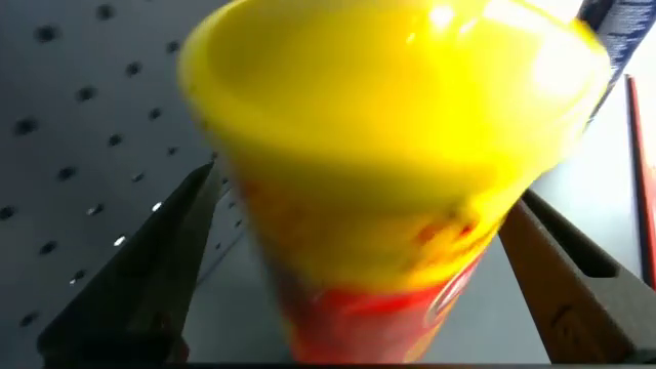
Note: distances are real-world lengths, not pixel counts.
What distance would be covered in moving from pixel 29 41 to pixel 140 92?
5.0 cm

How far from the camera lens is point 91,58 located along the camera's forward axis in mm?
153

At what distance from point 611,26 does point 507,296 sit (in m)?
0.267

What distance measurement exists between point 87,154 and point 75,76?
3.7 centimetres

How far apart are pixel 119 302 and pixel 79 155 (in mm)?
125

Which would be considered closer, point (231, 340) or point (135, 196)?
point (135, 196)

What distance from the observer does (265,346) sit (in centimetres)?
22.2

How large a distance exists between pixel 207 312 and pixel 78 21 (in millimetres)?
188

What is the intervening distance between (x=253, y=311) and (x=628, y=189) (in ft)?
1.104

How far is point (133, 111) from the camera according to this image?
0.583ft

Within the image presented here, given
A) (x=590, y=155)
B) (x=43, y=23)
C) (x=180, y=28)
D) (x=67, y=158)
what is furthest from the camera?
(x=590, y=155)

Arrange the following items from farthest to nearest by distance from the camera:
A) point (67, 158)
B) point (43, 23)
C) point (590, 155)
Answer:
point (590, 155) → point (67, 158) → point (43, 23)

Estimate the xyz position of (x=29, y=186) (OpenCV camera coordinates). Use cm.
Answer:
(-13.3, -0.3, 14.7)

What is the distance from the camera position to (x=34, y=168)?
5.79 inches

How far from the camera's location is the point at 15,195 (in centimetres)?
14.4

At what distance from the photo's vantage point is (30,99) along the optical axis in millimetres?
139

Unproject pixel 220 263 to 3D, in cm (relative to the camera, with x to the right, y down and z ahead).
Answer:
(-8.5, 5.7, 26.7)

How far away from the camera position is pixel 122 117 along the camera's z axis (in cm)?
17.3

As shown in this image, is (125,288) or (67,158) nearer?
(125,288)

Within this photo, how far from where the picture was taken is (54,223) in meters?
0.160

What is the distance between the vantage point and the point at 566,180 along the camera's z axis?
0.306 m

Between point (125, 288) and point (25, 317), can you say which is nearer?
point (125, 288)

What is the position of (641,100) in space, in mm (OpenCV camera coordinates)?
(371, -109, 393)
